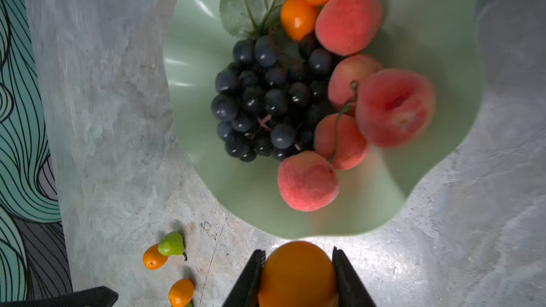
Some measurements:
Distance of the orange near (x=296, y=283) from the lens? (Unit: cm) Number only.
Answer:
7.5
The fruit bowl near (x=194, y=60) sits on which side of the fingers, left or right?
Answer:
left
What is the projected distance from the fingertips to the bowled oranges near (x=299, y=16) along the approach direction? (Unit: cm) Number only.
Answer:
12.4
For a straight-on approach to the bowled oranges near (x=299, y=16), what lateral and vertical repositioning does the gripper need first? (Unit: cm) Number only. Positive means right and up.
Answer:
0.4, 10.0
